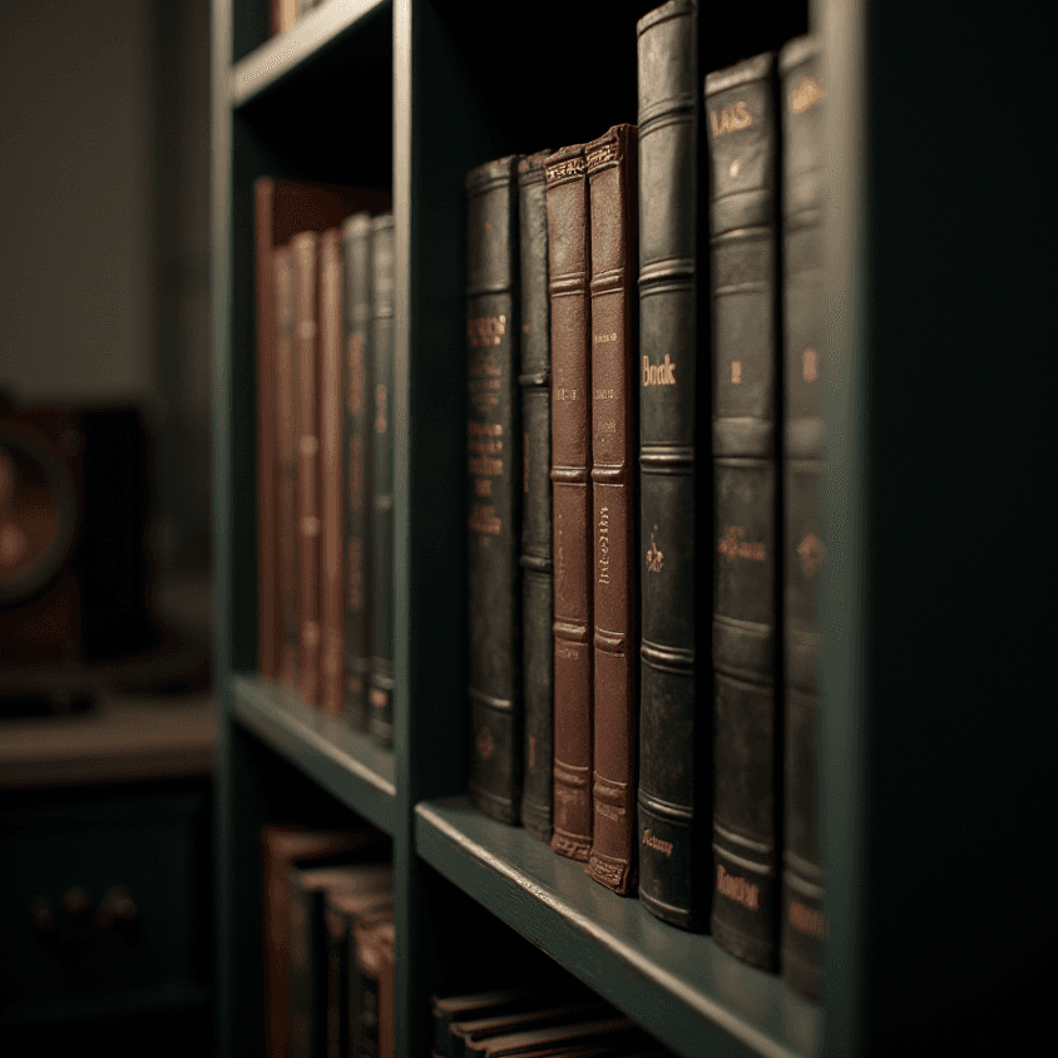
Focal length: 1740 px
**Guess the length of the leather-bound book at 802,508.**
around 0.236 m

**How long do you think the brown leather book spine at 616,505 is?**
around 0.220 m

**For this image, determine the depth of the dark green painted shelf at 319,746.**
around 0.648 m

